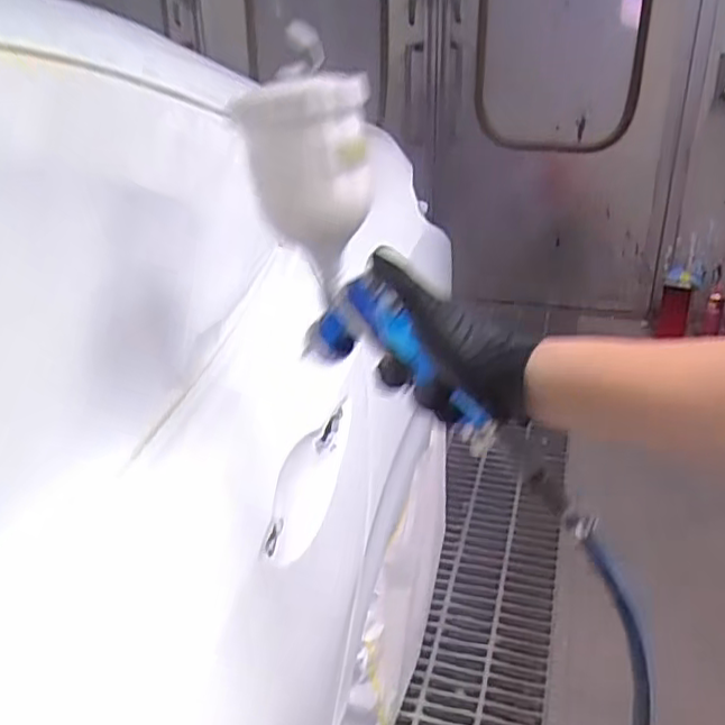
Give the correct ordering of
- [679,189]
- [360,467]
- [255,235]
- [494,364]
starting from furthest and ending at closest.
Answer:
[679,189], [360,467], [255,235], [494,364]

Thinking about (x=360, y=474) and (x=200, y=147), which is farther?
(x=360, y=474)

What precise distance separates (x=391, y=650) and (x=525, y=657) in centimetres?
56.7

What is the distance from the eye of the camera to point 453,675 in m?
1.862

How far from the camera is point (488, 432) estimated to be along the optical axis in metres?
0.558

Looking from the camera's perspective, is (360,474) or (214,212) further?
(360,474)

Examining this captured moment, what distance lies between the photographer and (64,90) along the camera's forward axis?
0.652 m

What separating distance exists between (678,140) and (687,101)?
0.079 m

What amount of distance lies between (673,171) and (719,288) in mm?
932

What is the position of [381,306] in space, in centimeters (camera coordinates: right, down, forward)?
(1.4, -4.2, 56.8)

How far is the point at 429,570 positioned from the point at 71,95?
3.903 ft

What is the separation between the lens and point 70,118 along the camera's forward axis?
650 mm

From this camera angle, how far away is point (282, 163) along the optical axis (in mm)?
536

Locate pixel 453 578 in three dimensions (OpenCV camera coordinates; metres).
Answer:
(0.239, 0.565, 1.966)

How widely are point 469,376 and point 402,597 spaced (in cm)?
104.7

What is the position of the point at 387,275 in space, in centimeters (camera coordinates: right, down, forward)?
(1.9, -6.6, 57.1)

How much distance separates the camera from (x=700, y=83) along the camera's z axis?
139.7cm

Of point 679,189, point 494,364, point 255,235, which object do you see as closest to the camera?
point 494,364

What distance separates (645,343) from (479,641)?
1.611 metres

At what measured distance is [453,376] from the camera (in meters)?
0.562

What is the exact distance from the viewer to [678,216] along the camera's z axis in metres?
1.842

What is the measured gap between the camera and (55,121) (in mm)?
623

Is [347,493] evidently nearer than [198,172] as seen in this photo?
No
